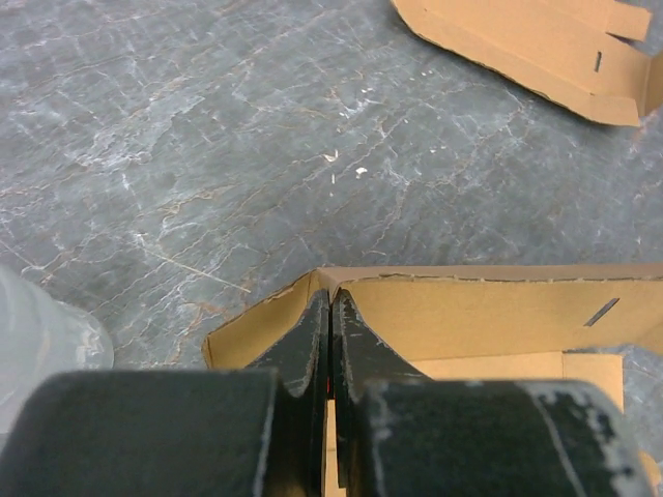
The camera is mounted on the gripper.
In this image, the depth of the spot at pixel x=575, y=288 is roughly 21.1 centimetres.
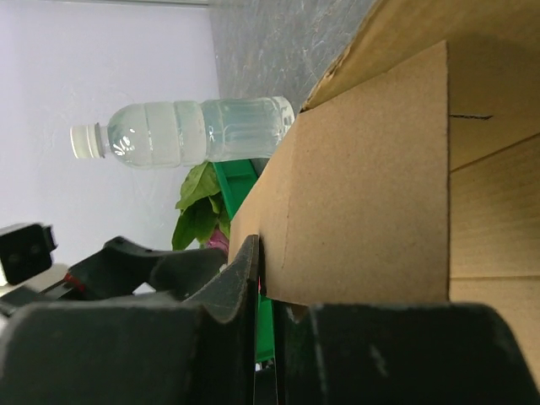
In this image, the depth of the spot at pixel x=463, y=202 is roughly 15.8 centimetres.
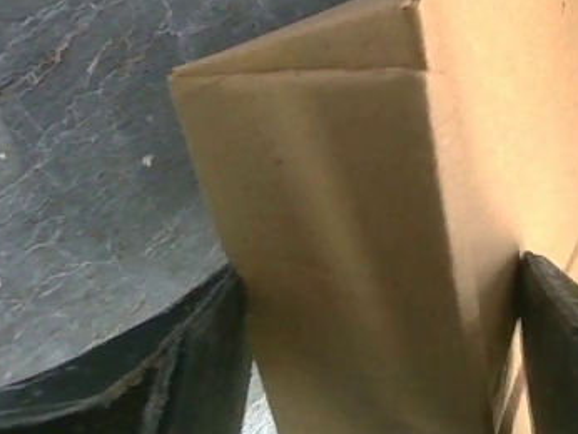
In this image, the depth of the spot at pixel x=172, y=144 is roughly 18.2 centimetres.
